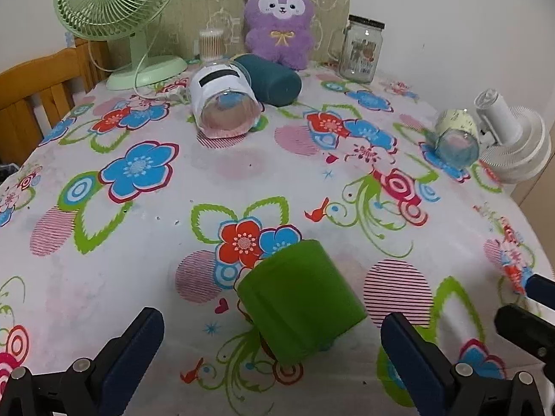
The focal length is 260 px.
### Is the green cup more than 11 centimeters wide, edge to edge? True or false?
False.

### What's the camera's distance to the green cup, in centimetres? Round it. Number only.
11

